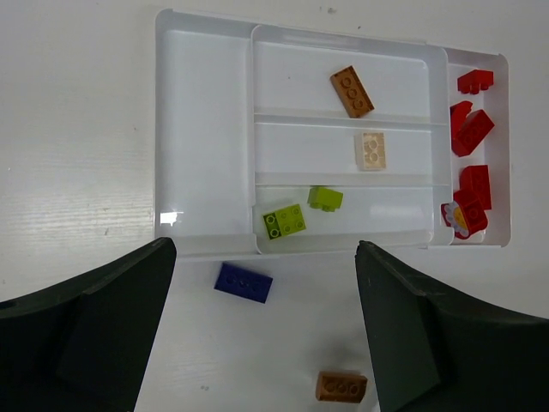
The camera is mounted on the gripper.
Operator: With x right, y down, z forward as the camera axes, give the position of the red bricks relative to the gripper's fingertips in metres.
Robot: [0.280, -0.115, 0.315]
